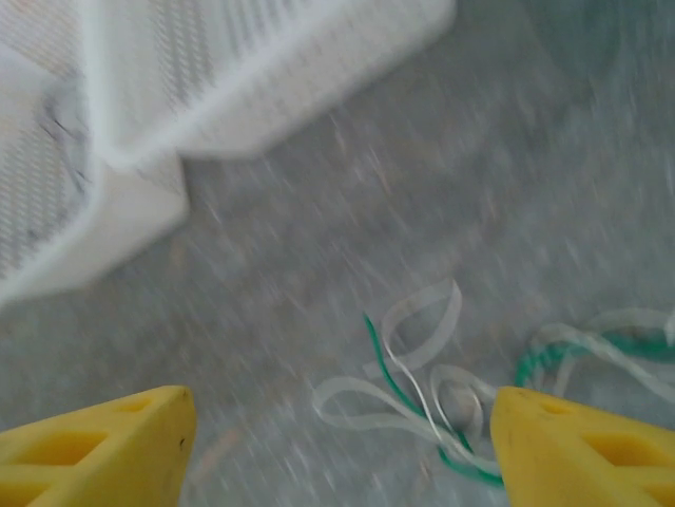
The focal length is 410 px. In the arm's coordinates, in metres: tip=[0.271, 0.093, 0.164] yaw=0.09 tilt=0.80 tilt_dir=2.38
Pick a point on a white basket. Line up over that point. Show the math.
White basket: pixel (191, 76)
Where the gripper would land: (505, 344)
Offset right in the picture: about -0.229 m
Offset up in the picture: about 0.208 m
Picture right, in the arm's axes = (cos(yaw), sin(yaw)) = (cos(0.09), sin(0.09)) = (0.996, 0.090)
Picture up, in the arm's axes = (-sin(yaw), cos(yaw)) = (-0.090, 0.996)
Move = offset right * picture right + offset up * picture up = -0.229 * (0.996, 0.090) + 0.208 * (-0.090, 0.996) = (-0.247, 0.187) m
New position = tip + move = (0.271, 0.093) + (-0.247, 0.187) = (0.024, 0.280) m
Distance to move = sqrt((-0.247)^2 + 0.187^2) = 0.310 m
Lined up before the move (within 0.02 m)? 0.310 >= 0.02, so no
